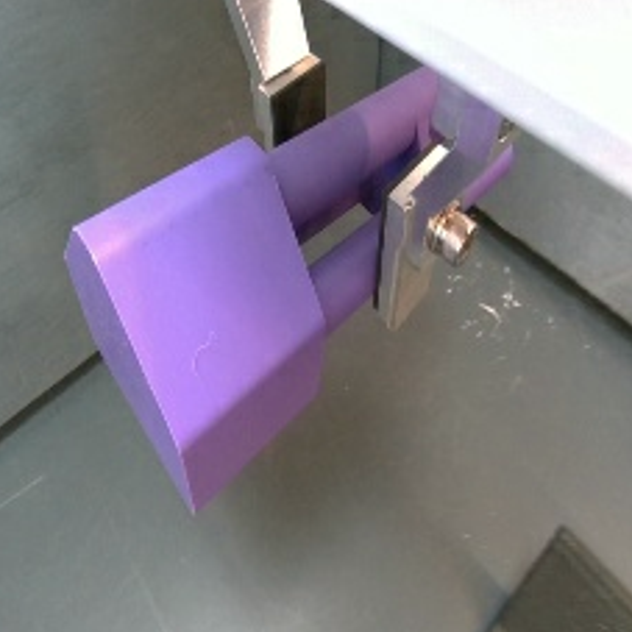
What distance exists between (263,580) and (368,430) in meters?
0.074

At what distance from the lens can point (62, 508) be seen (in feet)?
0.672

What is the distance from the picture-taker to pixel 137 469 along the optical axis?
0.213 m

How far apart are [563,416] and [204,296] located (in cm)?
20.8

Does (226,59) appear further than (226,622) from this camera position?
Yes

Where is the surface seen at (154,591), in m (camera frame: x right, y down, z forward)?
(-0.070, 0.090, 0.187)

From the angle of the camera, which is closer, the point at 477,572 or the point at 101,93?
the point at 477,572

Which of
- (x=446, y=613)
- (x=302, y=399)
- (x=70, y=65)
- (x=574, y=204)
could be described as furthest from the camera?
(x=574, y=204)

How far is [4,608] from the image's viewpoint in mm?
185

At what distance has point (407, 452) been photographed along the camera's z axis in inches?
8.43

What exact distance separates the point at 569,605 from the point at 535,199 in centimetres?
17.6

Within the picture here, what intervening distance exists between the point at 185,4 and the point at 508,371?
240mm

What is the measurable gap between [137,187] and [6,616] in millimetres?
165

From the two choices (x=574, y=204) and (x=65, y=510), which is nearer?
(x=65, y=510)

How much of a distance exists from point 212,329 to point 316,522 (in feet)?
0.450

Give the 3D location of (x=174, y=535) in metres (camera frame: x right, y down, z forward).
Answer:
(-0.065, 0.076, 0.198)

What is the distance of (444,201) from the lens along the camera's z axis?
106mm

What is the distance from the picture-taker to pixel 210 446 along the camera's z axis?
8.5 cm

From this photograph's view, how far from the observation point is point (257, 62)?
0.127m

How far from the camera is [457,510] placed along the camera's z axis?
0.200 meters

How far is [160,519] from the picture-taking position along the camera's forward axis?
0.660ft

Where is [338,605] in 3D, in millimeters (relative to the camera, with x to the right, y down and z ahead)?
(10, 93, 182)

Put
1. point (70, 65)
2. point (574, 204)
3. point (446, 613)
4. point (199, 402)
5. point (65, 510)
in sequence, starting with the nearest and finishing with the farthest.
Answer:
1. point (199, 402)
2. point (446, 613)
3. point (65, 510)
4. point (70, 65)
5. point (574, 204)
